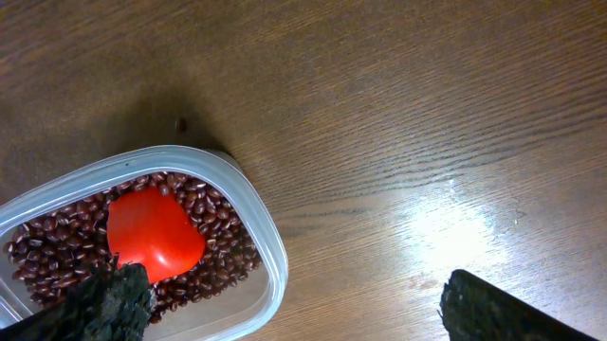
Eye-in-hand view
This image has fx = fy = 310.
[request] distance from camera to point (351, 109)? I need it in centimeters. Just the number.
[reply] 20.5
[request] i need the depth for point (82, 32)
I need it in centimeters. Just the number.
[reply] 18.5
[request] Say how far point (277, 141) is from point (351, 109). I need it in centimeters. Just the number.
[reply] 5.4
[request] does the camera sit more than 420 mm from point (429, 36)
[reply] Nope.
